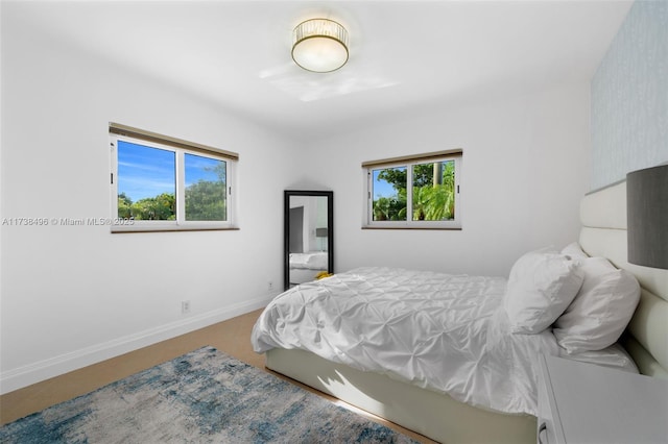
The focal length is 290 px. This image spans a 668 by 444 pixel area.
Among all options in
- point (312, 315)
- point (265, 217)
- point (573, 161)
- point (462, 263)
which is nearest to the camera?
point (312, 315)

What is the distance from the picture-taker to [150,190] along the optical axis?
2877 millimetres

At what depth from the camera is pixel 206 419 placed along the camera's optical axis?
5.63ft

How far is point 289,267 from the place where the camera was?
13.7 feet

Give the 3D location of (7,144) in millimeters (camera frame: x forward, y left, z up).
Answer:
(1971, 2191, 522)

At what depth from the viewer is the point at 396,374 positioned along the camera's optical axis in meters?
1.61

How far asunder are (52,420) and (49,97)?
216cm

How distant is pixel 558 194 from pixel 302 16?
271 centimetres

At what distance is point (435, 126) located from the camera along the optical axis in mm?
3404

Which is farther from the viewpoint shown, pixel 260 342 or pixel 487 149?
pixel 487 149

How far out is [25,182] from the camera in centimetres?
205

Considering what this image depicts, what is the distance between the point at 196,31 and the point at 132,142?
131 cm

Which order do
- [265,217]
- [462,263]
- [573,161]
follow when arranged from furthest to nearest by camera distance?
1. [265,217]
2. [462,263]
3. [573,161]

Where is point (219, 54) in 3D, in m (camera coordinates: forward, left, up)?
(2.23, 0.87, 1.27)

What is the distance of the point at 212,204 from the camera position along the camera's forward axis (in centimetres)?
344

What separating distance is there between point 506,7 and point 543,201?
6.00ft

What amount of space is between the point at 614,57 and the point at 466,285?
189 centimetres

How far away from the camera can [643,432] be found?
0.66 metres

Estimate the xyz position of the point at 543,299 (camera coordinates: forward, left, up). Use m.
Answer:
(1.32, -0.94, -0.35)

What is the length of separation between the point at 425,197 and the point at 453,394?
2.56 metres

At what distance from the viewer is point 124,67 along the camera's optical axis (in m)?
2.45

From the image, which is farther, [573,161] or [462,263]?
[462,263]

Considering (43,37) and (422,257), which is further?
(422,257)
